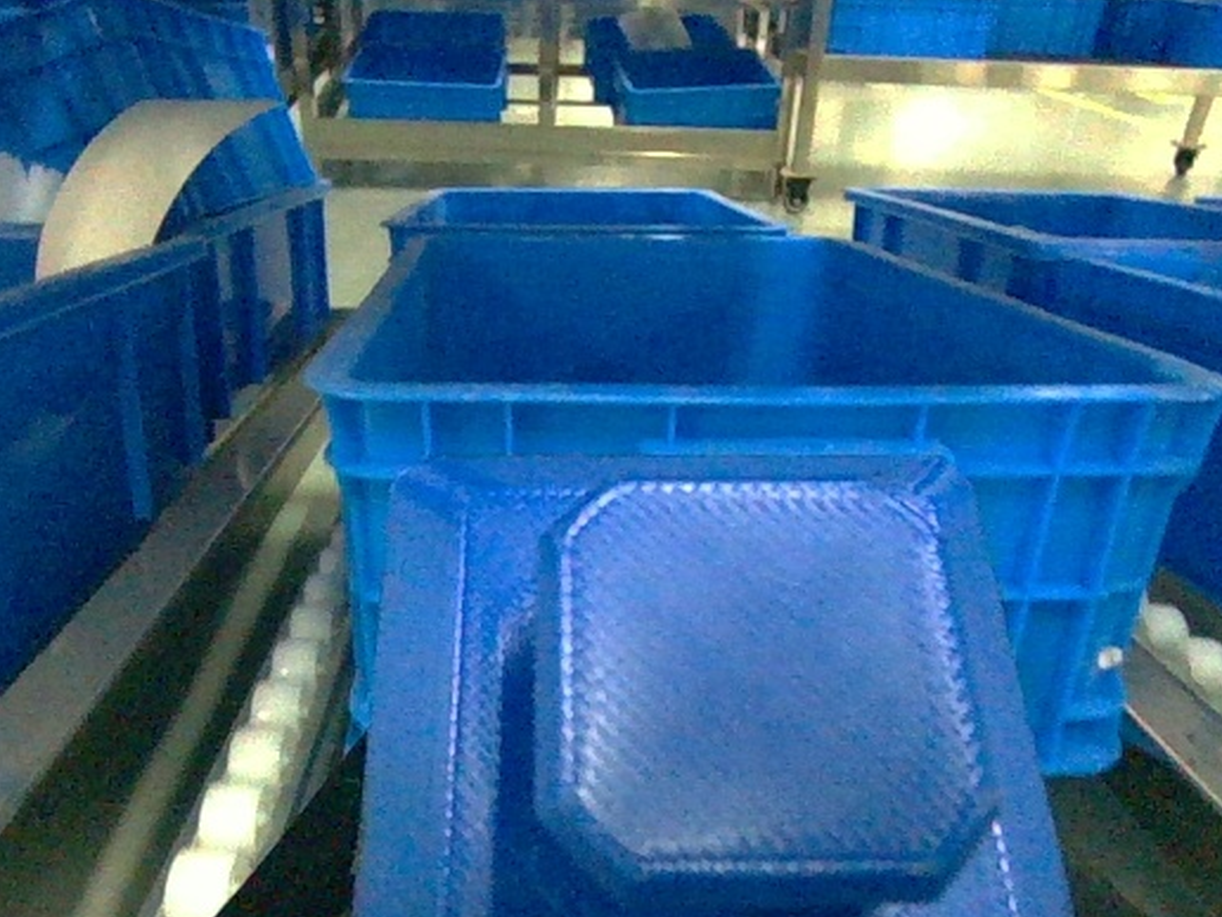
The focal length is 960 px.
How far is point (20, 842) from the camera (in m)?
0.326
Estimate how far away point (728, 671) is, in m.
0.060
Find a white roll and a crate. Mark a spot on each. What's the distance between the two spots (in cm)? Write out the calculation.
White roll: pixel (235, 806), depth ~ 36.7 cm
Crate: pixel (766, 344), depth ~ 73.2 cm
Difference across the image ~ 36.6 cm
Depth difference = 73.2 - 36.7 = 36.5 cm
Straight-line distance = sqrt(difference across the image**2 + depth difference**2) = sqrt(36.6**2 + 36.5**2) = 51.7 cm
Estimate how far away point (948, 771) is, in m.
0.058
